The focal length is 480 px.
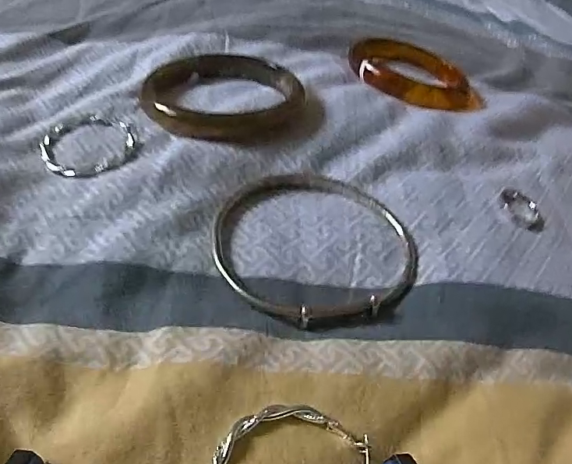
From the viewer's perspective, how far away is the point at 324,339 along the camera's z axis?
0.14 metres

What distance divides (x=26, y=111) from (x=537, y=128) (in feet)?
0.95

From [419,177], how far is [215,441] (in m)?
0.14

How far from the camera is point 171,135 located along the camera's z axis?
0.636 ft

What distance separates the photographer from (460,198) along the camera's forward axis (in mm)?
196

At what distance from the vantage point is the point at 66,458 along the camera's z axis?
9.4cm

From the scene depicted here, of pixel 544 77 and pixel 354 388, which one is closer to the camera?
pixel 354 388

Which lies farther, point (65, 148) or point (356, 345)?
point (65, 148)

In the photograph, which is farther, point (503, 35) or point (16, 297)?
point (503, 35)

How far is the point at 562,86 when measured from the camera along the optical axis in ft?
1.20

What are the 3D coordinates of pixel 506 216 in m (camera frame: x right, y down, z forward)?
(0.096, -0.011, 0.195)

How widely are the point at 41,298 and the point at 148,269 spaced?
0.03 m

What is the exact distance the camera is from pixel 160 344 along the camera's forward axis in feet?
0.41

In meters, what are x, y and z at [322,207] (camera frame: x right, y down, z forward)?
(0.013, -0.009, 0.176)

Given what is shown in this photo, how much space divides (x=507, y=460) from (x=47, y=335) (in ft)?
0.44

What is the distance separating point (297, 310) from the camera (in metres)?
0.14

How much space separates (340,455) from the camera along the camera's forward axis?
11.0 cm
